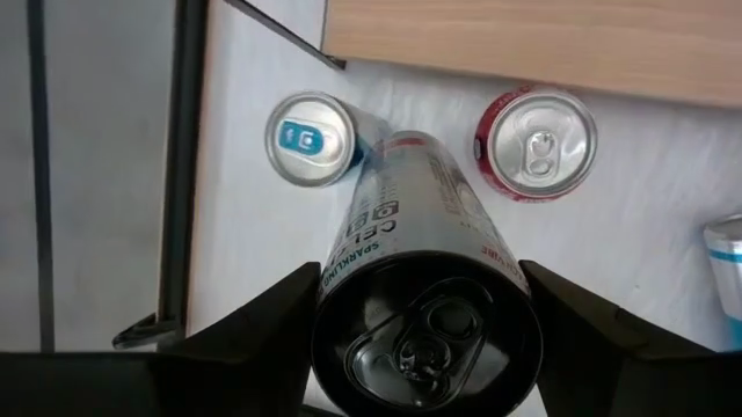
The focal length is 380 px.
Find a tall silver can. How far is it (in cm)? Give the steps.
Position in the image: (426, 337)
Opposite edges: (322, 273), (522, 273)
Size in pixels = 522 − 322 = 200 px
Actual size ≈ 4.7 cm
Distance = focal length × actual size ÷ size in pixels = 380 × 4.7 ÷ 200 = 8.9 cm
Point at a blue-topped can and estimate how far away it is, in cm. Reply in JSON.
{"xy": [722, 232], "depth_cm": 27.0}
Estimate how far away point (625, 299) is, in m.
0.298
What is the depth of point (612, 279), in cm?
29.7
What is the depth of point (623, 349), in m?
0.061
